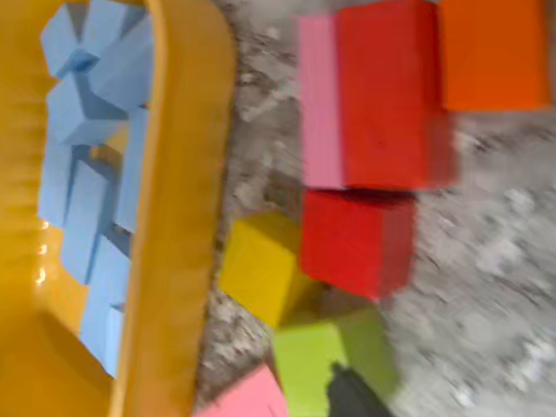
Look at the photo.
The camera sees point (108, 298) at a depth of 31.7 cm.
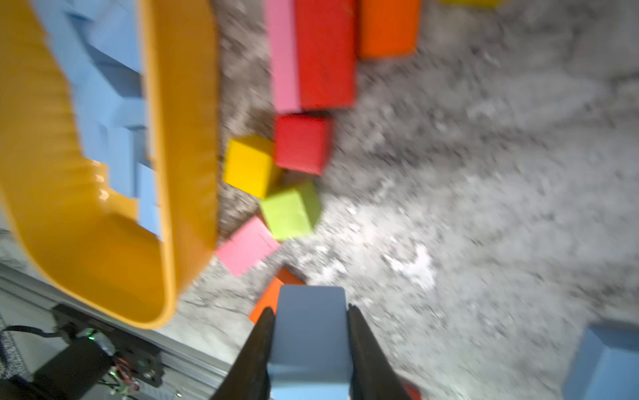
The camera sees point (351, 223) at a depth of 17.0 cm.
